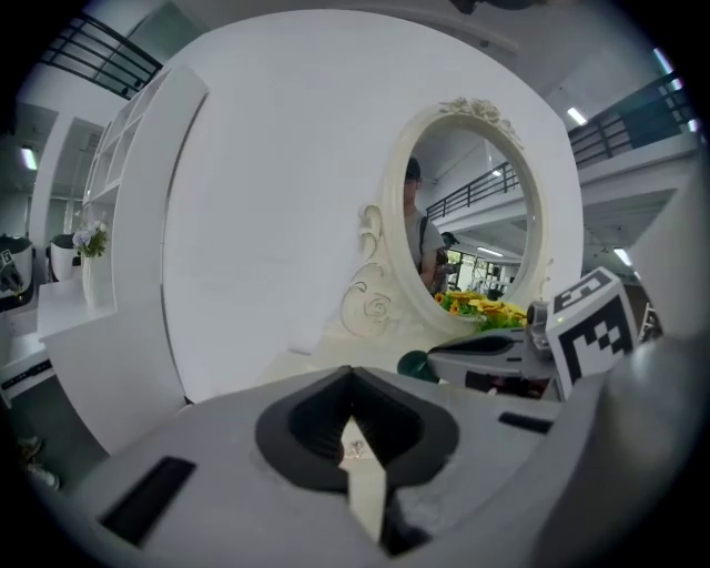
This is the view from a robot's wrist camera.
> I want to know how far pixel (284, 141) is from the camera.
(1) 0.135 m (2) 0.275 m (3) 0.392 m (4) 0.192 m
3
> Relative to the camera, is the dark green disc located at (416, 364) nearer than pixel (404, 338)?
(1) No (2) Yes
2
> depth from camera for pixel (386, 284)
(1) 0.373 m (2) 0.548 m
1
